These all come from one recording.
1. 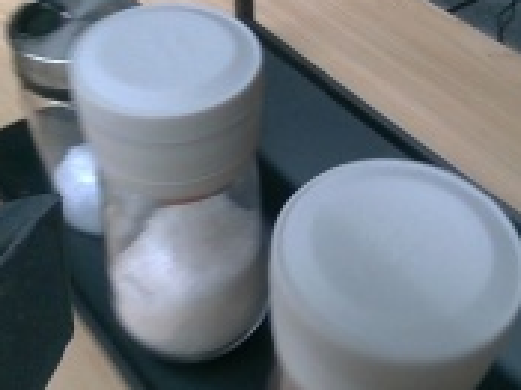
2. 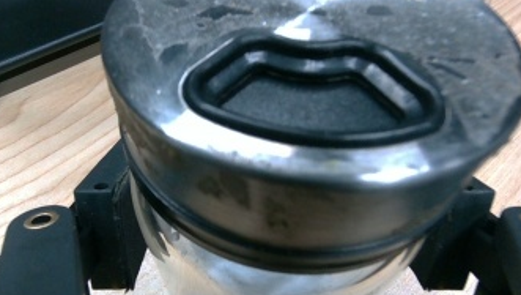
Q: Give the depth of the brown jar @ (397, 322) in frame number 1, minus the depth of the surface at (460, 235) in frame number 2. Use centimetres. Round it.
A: 5
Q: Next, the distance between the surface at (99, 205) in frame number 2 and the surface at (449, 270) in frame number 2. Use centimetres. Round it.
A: 8
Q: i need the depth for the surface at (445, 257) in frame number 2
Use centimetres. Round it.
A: 8
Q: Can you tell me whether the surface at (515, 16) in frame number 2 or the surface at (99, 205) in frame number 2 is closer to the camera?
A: surface at (99, 205) in frame number 2
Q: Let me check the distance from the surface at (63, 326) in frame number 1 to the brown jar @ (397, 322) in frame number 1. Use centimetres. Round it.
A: 7
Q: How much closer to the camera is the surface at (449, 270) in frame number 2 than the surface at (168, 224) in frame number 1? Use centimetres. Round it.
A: 13
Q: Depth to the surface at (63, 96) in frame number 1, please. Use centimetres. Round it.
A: 26
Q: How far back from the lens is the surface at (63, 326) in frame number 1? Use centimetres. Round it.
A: 9
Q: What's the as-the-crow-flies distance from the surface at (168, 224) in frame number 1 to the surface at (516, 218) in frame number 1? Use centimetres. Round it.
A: 19
